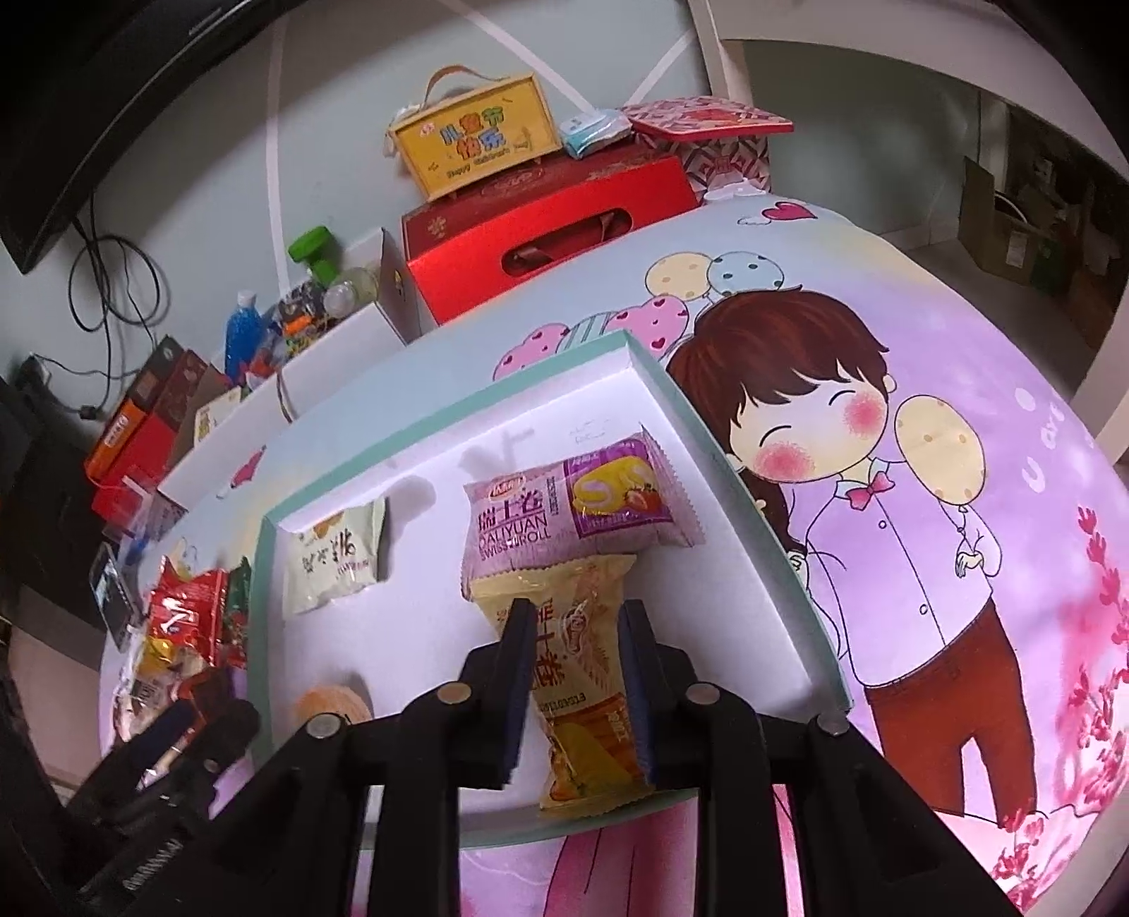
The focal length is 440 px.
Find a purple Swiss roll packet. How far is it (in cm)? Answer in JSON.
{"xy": [617, 498], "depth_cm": 17.8}
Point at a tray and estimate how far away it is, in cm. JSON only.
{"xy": [727, 599], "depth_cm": 17.6}
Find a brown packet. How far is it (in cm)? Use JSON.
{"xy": [578, 597], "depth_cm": 15.1}
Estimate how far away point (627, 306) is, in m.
0.294
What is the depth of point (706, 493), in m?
0.204
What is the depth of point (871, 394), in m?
0.191
